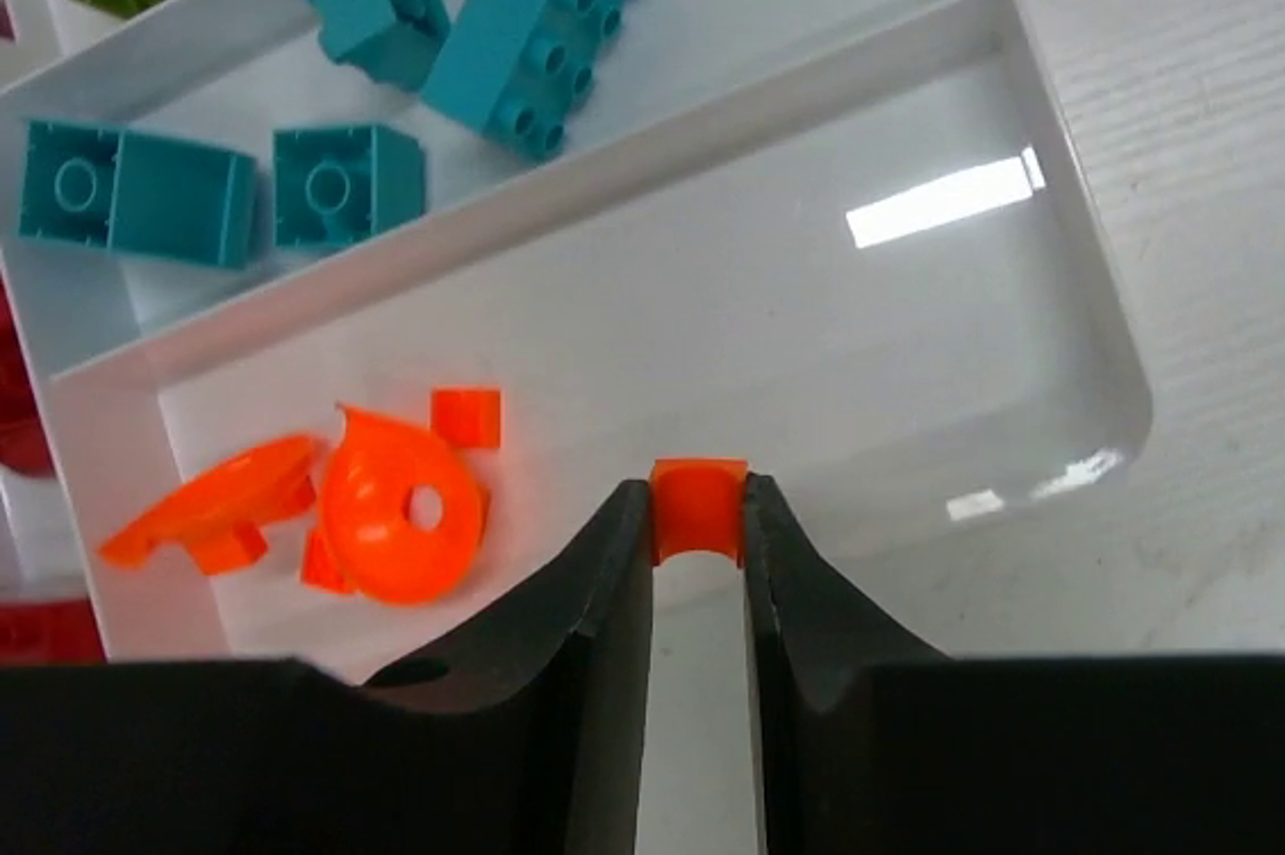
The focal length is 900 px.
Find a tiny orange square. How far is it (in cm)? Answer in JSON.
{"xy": [467, 414], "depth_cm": 23.8}
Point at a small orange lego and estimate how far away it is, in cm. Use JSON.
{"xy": [699, 505], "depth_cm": 14.6}
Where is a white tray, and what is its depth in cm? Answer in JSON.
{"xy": [1074, 262], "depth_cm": 20.5}
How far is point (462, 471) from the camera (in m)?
0.228
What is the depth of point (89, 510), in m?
0.238
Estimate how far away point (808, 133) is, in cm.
22.0
